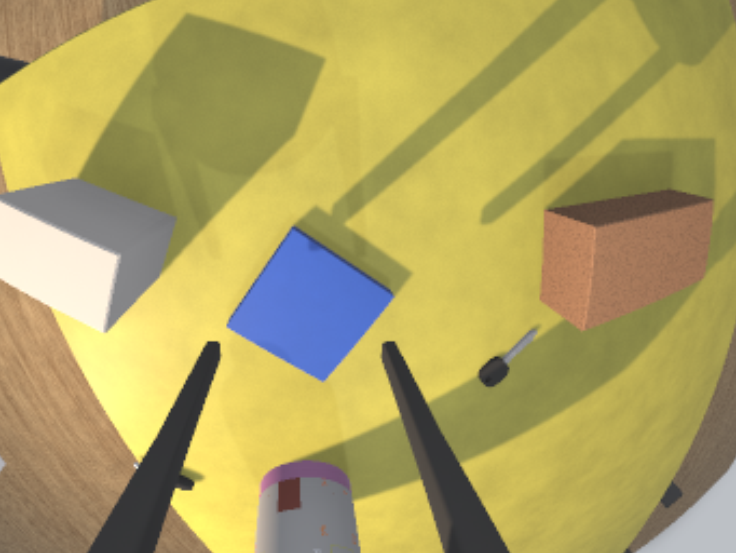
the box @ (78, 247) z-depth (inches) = 3.7
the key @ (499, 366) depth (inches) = 8.7
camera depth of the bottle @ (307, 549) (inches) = 6.3
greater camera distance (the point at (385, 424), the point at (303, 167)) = point at (385, 424)
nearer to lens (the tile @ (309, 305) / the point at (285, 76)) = point at (285, 76)
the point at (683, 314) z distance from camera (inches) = 10.4
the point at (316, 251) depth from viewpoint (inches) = 6.6
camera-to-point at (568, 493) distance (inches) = 12.5
